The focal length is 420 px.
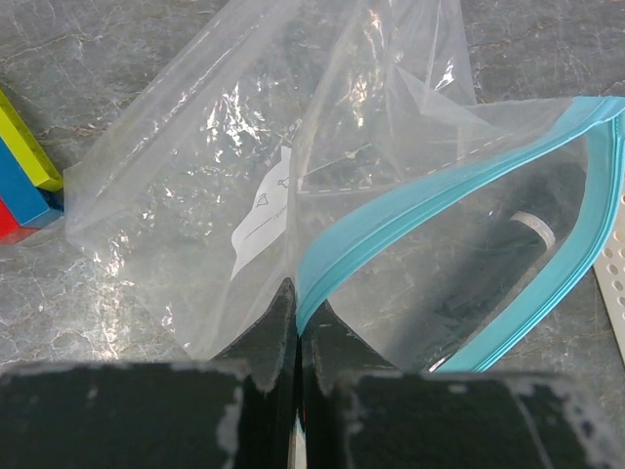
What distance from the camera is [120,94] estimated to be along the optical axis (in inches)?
11.21

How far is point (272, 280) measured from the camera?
0.985 feet

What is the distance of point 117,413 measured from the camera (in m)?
0.031

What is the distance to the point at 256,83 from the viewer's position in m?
0.302

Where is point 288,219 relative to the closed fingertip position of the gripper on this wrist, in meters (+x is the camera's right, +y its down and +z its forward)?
(-0.013, -0.030, 0.156)

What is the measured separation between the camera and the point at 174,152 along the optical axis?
0.938ft

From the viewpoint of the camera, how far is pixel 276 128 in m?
0.305

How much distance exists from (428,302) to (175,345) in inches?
7.68

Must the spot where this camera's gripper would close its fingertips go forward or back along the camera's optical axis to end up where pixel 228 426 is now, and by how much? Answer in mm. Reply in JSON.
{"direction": "back", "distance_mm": 117}

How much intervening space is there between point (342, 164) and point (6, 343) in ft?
0.839

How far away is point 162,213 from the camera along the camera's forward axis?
0.283 meters

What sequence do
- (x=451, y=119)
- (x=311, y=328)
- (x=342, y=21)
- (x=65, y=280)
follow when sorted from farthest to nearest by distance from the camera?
(x=451, y=119) > (x=342, y=21) > (x=65, y=280) > (x=311, y=328)

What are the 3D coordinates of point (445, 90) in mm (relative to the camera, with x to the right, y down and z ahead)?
(108, -117, 344)

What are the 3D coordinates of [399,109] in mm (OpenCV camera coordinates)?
(68, -97, 330)

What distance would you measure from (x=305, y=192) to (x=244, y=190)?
4.4cm

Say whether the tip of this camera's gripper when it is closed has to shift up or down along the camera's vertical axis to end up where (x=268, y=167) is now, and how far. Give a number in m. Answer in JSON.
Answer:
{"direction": "up", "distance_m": 0.067}

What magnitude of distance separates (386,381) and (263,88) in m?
0.298

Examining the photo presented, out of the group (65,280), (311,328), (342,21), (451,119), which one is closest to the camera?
(311,328)

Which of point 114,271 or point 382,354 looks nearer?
point 114,271

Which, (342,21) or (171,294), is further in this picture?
(342,21)

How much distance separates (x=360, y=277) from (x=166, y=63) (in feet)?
0.686

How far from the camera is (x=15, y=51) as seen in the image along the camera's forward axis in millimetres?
269

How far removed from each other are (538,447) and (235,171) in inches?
11.02

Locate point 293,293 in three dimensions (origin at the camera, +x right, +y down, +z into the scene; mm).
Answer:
(-6, 18, 127)

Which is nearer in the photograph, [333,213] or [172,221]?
[172,221]

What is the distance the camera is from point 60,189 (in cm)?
27.2

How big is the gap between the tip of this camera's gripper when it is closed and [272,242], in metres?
0.155
